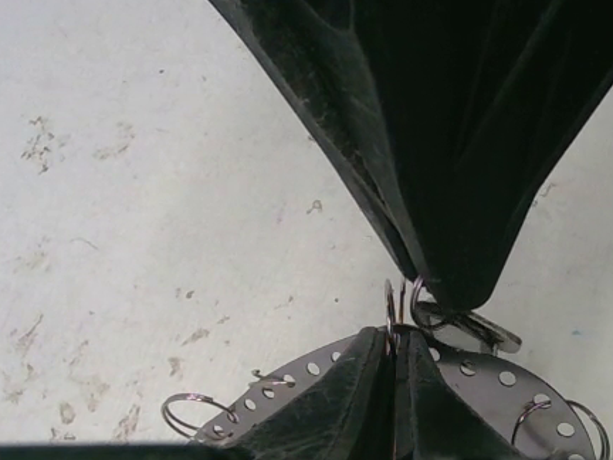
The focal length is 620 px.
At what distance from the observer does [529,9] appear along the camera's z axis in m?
0.089

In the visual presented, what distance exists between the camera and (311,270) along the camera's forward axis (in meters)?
0.278

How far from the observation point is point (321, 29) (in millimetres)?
81

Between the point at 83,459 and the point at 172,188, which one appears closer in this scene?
the point at 83,459

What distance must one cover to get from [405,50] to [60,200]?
0.987ft

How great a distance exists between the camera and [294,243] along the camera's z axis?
0.286 metres

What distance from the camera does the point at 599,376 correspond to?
0.707ft

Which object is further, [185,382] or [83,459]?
[185,382]

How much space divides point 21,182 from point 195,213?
0.111m

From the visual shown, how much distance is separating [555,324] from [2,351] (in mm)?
261

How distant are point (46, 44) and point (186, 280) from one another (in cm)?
19.0

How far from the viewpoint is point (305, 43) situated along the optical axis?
91 mm

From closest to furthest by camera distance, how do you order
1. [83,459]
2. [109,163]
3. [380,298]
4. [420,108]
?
[83,459], [420,108], [380,298], [109,163]

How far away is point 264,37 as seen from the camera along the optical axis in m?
0.094

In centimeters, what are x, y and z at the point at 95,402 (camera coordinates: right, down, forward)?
(-9.3, 7.8, 29.1)

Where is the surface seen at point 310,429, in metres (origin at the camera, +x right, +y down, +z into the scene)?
(0.001, 0.027, 0.084)

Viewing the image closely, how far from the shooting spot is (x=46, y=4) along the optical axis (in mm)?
413

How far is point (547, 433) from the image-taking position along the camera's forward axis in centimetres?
13.1

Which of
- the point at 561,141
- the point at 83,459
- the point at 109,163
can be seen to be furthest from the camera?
the point at 109,163

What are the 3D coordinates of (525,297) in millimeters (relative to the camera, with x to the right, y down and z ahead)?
(89, 27, 238)

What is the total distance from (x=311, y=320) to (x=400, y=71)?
198mm

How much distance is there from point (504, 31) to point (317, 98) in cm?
3.0

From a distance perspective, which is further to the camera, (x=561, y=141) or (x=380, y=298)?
(x=380, y=298)
